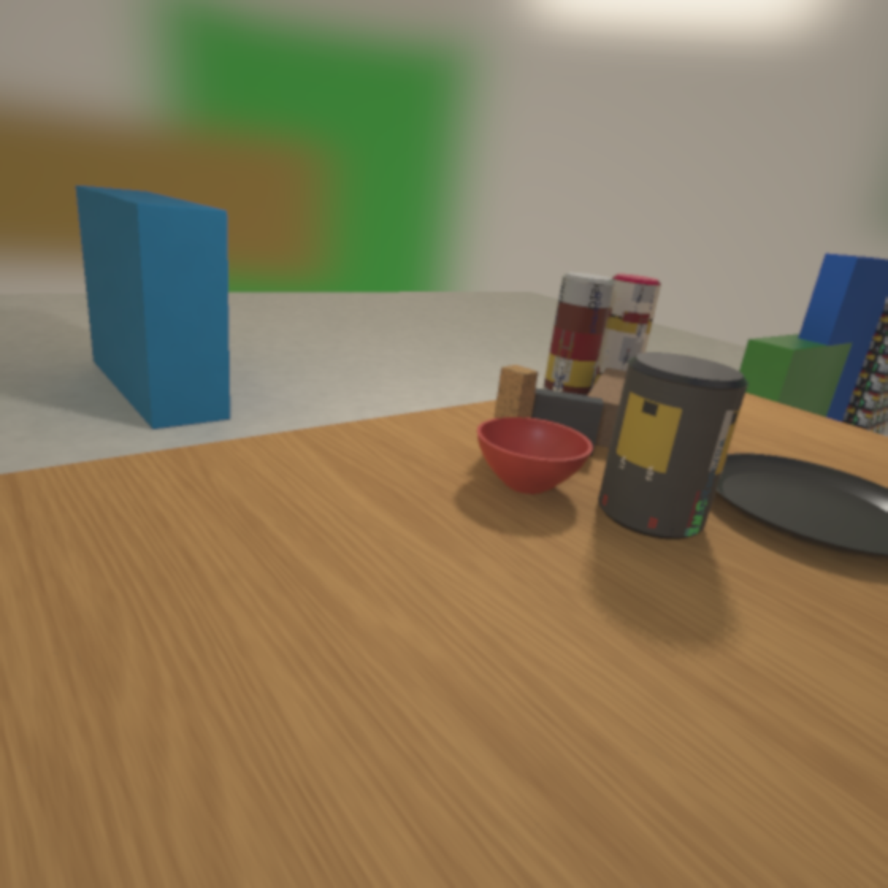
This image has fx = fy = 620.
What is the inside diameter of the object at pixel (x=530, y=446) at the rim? 79 mm
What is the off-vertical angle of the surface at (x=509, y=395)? 0°
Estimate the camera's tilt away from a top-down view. 68°
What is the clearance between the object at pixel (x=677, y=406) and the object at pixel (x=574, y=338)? 199 mm
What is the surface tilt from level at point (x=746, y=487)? 0°
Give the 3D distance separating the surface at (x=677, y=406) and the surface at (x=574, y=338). 272 mm
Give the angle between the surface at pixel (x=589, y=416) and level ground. 90°
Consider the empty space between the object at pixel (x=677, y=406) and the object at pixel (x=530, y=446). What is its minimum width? 11 mm
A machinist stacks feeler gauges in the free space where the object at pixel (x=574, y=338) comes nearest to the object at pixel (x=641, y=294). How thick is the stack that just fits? 29 mm
